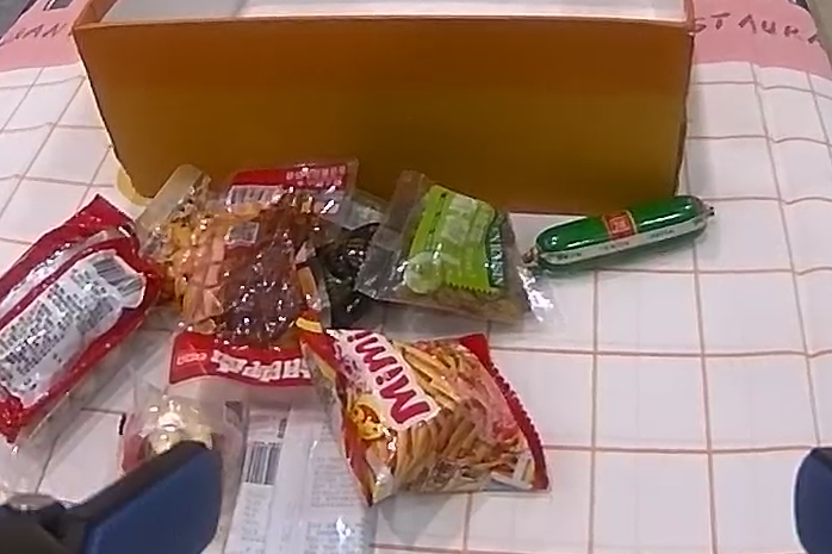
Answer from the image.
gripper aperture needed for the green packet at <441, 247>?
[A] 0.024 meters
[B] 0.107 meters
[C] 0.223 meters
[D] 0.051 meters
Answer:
D
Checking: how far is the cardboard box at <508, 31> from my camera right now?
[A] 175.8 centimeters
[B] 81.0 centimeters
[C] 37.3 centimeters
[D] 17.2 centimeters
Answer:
C
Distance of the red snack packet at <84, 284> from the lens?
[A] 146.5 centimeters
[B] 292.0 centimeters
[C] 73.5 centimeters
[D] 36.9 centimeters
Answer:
D
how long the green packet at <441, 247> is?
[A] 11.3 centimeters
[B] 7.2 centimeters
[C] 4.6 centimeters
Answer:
B
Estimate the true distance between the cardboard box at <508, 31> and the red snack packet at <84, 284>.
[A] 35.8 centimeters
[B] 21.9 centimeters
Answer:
B
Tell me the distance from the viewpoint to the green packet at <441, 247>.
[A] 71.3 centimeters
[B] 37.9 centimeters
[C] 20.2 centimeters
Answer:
B
